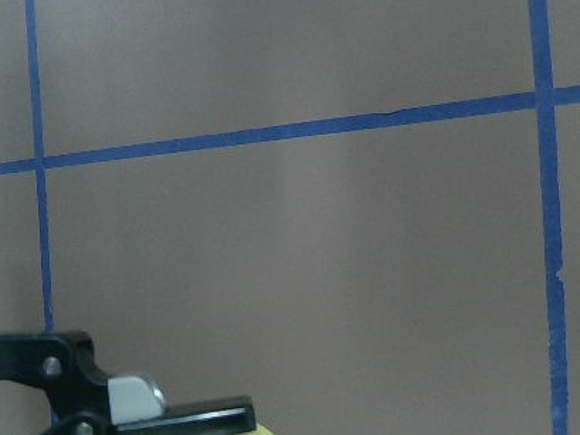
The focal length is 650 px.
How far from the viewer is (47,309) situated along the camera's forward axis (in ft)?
1.806

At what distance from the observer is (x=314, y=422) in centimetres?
44.9

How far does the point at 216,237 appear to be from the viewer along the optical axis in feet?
1.576

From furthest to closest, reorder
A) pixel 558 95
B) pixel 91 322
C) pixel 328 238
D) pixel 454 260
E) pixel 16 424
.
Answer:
pixel 16 424 > pixel 91 322 > pixel 328 238 > pixel 454 260 > pixel 558 95

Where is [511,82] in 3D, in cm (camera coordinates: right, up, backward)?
(13.2, 8.1, -39.4)

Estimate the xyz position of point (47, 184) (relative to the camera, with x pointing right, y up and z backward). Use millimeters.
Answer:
(-204, 27, -549)

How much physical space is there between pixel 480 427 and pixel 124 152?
1.074 ft

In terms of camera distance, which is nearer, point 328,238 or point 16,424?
point 328,238

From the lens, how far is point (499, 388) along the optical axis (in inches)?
15.65

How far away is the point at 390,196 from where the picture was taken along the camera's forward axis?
0.425 m

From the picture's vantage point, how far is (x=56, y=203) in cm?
54.6

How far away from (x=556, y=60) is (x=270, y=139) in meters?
0.190

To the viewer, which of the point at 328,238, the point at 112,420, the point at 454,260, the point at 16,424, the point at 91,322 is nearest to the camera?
the point at 112,420

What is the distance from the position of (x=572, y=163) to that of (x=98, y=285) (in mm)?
361

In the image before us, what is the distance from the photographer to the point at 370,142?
0.431 m

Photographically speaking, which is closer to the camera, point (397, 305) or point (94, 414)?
point (94, 414)

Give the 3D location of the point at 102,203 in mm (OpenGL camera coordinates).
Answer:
(-150, 11, -525)

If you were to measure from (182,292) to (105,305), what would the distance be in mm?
75

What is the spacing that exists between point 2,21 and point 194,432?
1.642ft

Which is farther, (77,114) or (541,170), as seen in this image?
(77,114)

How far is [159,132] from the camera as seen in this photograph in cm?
50.1

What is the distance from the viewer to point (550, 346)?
385 millimetres

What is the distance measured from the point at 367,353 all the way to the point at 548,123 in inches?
7.17
